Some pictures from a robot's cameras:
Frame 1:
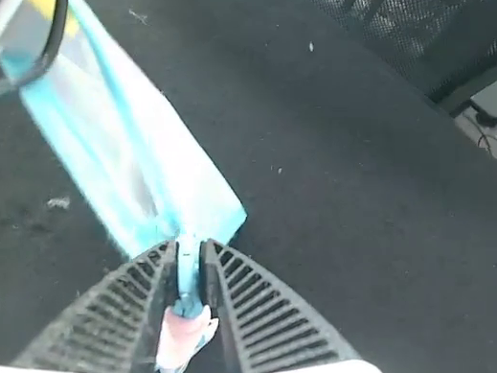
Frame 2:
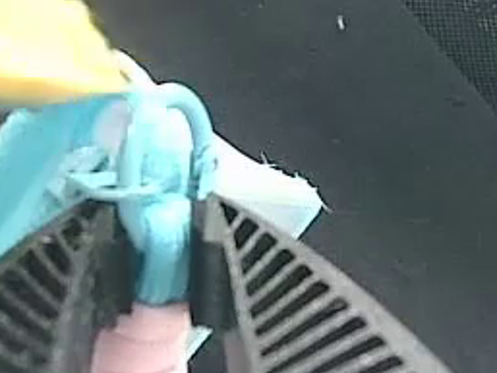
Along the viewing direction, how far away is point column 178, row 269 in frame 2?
0.138 metres, roughly.

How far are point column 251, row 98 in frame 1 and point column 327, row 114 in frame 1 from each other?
Approximately 0.077 metres.

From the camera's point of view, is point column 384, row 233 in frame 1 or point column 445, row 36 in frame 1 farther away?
I think point column 445, row 36 in frame 1.

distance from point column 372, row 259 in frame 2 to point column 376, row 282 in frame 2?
I get 0.011 metres.

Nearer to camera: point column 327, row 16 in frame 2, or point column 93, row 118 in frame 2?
Closer: point column 93, row 118 in frame 2

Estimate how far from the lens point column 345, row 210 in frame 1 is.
Depth: 0.380 metres.

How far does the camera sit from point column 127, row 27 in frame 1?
It's roughly 0.411 metres from the lens.

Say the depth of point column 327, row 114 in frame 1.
Looks like 0.427 metres.

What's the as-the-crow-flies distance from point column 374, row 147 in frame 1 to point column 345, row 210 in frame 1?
0.081 metres

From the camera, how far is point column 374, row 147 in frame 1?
The depth is 0.423 metres.

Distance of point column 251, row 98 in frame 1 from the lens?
0.410 metres from the camera.

